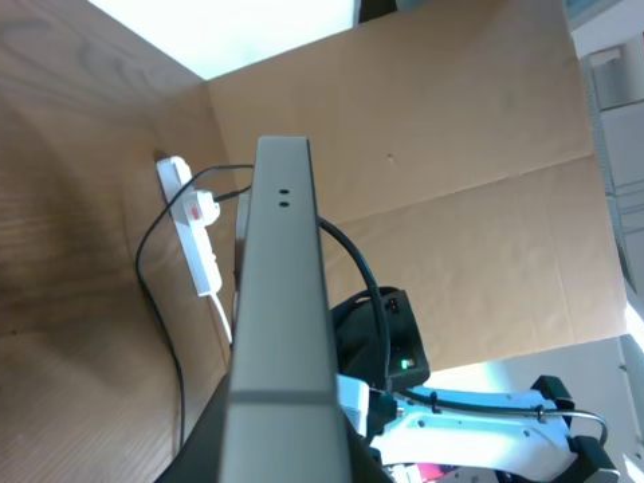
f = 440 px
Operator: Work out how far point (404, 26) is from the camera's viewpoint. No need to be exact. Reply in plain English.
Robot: Somewhere near 94cm.
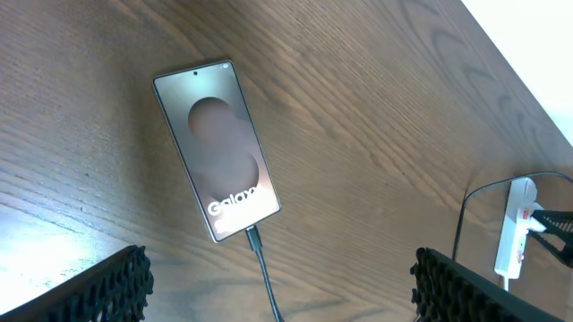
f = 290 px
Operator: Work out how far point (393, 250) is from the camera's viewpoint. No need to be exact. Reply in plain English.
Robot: Somewhere near 42cm.
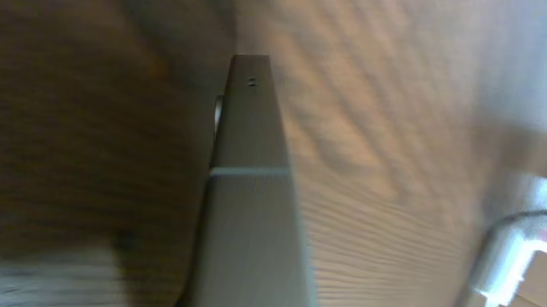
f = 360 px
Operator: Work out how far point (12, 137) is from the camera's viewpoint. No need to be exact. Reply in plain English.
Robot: Somewhere near 6cm.
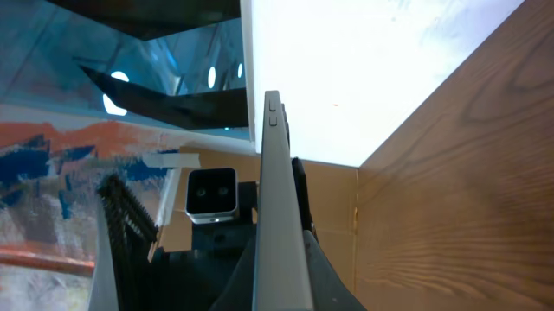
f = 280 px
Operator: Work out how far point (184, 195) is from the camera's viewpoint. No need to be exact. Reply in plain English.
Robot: Somewhere near 85cm.
